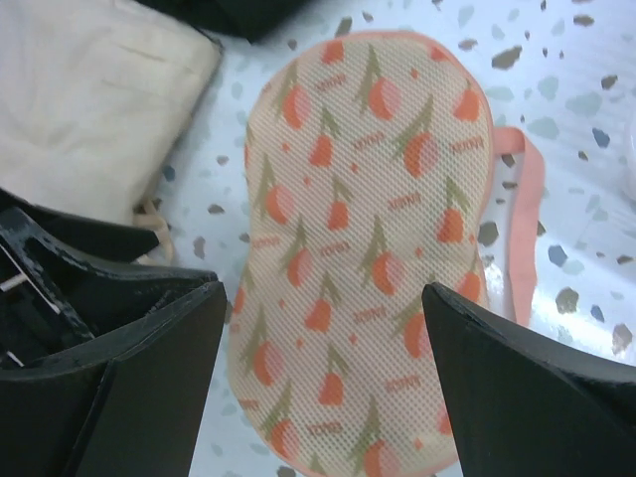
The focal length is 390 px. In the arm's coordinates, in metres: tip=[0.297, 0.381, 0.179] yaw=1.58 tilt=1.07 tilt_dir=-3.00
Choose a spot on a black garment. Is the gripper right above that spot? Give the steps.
Black garment: at (245, 19)
Spot straight below the gripper: (365, 302)
Gap right in the picture ≈ -0.086 m
Gap up in the picture ≈ 0.219 m
Picture right, in the arm's axes = (cos(yaw), sin(yaw)) = (cos(1.58), sin(1.58)) = (-0.009, 1.000)
Picture up, in the arm's axes = (-sin(yaw), cos(yaw)) = (-1.000, -0.009)
Move = gap right × picture right + gap up × picture up = -0.086 × (-0.009, 1.000) + 0.219 × (-1.000, -0.009) = (-0.218, -0.088) m
New position = tip + move = (0.297, 0.381) + (-0.218, -0.088) = (0.079, 0.293) m
Length of the move = √((-0.218)² + (-0.088)²) = 0.235 m
Lined up (within 0.02 m)? 0.235 ≥ 0.02, so no
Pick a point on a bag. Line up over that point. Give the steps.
Bag: at (374, 141)
Spot straight below the gripper: (365, 302)
Gap right in the picture ≈ 0.010 m
Gap up in the picture ≈ 0.107 m
Picture right, in the arm's axes = (cos(yaw), sin(yaw)) = (cos(1.58), sin(1.58)) = (-0.009, 1.000)
Picture up, in the arm's axes = (-sin(yaw), cos(yaw)) = (-1.000, -0.009)
Move = gap right × picture right + gap up × picture up = 0.010 × (-0.009, 1.000) + 0.107 × (-1.000, -0.009) = (-0.107, 0.009) m
New position = tip + move = (0.297, 0.381) + (-0.107, 0.009) = (0.190, 0.390) m
Length of the move = √((-0.107)² + 0.009²) = 0.107 m
Already lined up (within 0.02 m)? 0.107 ≥ 0.02, so no
